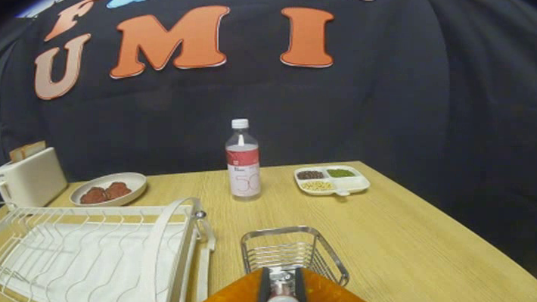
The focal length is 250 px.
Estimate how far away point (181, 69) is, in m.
0.538
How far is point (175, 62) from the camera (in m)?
0.523
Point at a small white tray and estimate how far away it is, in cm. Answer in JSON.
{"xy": [354, 183], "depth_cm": 52.7}
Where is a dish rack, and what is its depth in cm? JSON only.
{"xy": [88, 263], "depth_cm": 27.2}
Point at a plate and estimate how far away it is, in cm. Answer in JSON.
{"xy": [135, 182], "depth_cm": 54.4}
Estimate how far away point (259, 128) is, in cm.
63.6
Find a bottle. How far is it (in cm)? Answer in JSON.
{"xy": [243, 145], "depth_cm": 43.8}
